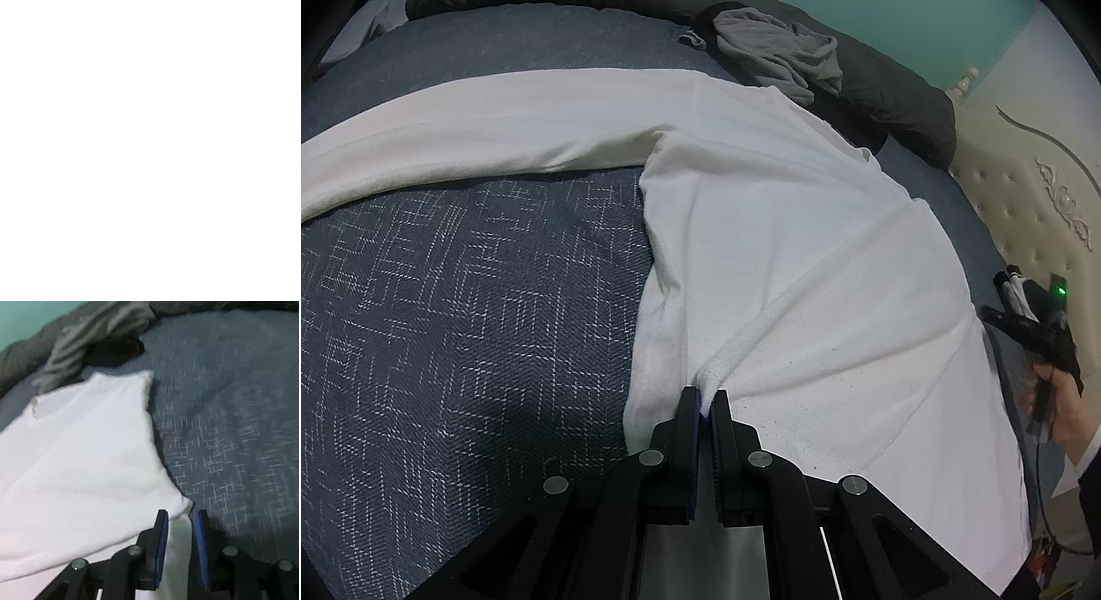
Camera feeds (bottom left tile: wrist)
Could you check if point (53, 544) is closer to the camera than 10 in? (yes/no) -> yes
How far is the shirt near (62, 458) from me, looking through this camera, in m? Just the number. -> 0.219
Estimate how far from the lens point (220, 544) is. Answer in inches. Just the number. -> 3.1
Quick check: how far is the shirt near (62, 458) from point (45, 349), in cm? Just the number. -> 73.9
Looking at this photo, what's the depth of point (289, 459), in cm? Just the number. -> 13.3
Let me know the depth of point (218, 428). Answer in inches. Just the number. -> 7.1
